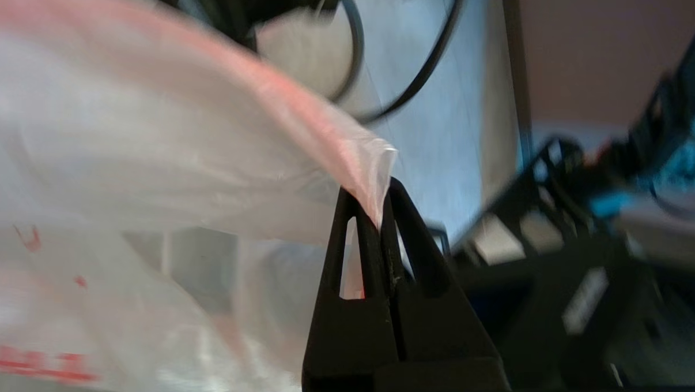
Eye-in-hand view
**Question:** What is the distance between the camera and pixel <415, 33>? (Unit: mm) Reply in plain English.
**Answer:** 918 millimeters from the camera.

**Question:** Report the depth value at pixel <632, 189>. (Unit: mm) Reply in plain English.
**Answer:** Close to 453 millimeters.

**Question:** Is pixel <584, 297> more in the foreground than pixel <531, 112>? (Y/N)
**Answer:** Y

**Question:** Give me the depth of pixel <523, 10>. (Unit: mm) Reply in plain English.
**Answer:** It's roughly 1057 millimeters from the lens.

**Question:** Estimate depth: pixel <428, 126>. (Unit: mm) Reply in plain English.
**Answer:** The camera is 977 millimeters from pixel <428, 126>.

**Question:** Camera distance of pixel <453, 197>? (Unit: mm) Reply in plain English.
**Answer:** Around 1095 millimeters.

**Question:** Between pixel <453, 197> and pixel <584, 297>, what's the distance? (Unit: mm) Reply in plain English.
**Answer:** It comes to 901 millimeters.

